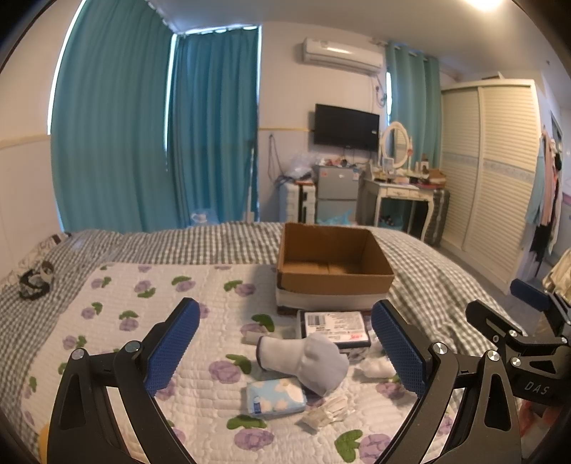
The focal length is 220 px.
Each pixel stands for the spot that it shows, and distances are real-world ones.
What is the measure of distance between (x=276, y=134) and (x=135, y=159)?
4.393 ft

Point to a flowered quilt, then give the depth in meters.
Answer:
(143, 321), 0.346 meters

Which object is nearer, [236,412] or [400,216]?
[236,412]

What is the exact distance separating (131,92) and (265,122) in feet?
4.328

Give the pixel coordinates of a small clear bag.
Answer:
(327, 412)

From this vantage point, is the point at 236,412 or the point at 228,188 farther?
the point at 228,188

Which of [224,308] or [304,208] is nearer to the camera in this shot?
[224,308]

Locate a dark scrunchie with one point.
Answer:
[34, 282]

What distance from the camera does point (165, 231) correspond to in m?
0.698

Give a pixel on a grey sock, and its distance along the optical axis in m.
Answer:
(307,359), 0.253 m

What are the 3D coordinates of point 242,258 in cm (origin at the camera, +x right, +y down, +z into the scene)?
(-10.6, 5.0, 56.0)

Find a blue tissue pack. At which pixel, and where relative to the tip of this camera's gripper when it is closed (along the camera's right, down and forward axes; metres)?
[275, 394], offset (-0.010, 0.161, 0.097)

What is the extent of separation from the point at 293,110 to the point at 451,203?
2.163 m

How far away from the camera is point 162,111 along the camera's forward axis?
1.618 meters

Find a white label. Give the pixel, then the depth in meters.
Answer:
(334, 327), 0.323 meters

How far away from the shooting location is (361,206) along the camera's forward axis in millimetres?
2237

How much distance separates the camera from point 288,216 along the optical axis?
1.899 m

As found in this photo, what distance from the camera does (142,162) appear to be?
4.578 ft

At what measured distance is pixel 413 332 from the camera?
0.074m

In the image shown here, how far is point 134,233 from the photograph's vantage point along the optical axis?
700 millimetres

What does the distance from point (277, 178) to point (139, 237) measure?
1.673 meters

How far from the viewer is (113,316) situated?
340 millimetres

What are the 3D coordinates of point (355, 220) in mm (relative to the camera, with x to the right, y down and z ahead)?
(774, -208, 2260)
